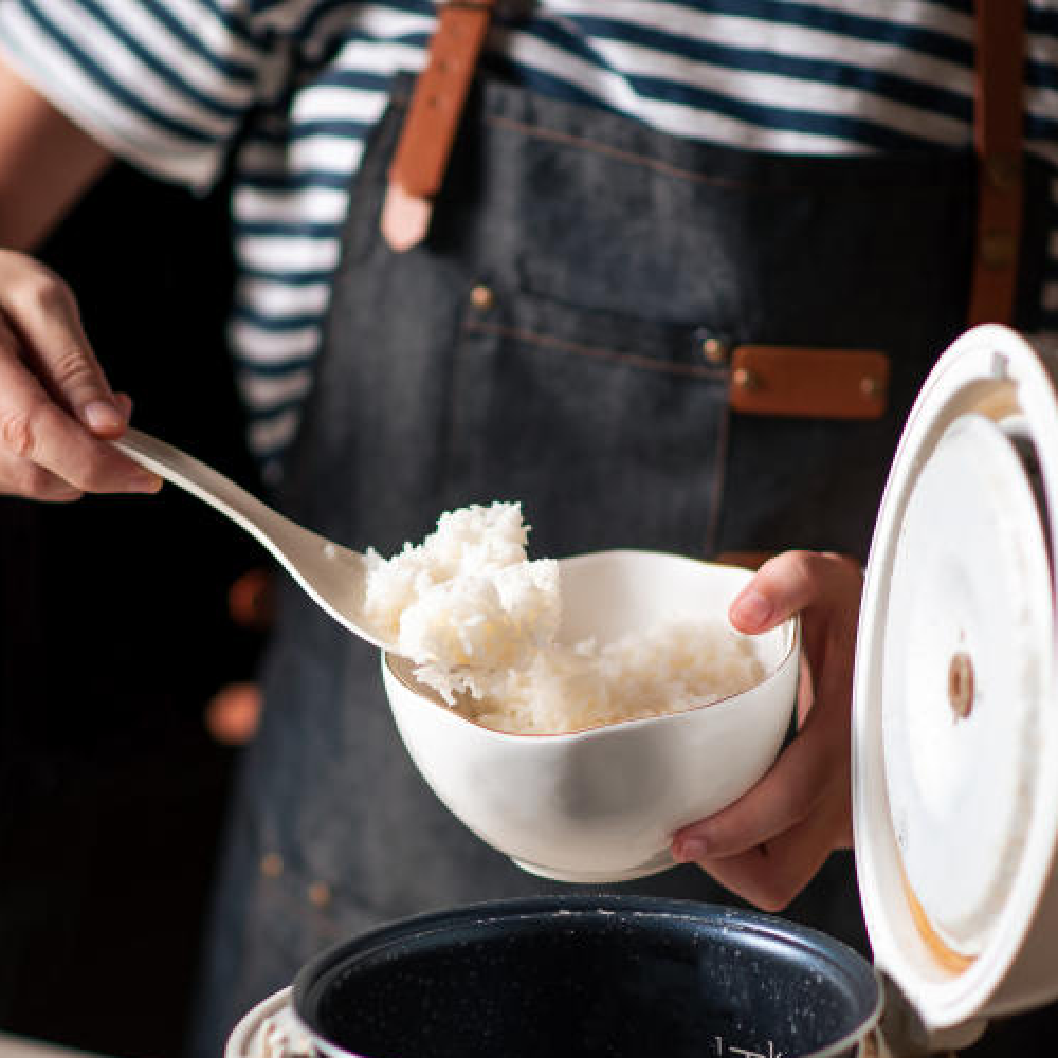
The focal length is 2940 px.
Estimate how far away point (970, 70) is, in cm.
118.0
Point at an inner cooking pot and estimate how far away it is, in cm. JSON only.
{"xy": [591, 1012], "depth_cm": 92.0}
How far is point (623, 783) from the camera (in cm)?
91.6
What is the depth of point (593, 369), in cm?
119.0
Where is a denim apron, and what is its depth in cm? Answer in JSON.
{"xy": [608, 460], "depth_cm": 119.4}
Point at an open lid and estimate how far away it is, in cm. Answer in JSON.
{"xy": [1025, 676], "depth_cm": 75.1}
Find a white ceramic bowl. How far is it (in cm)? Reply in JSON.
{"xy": [614, 762], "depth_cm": 90.9}
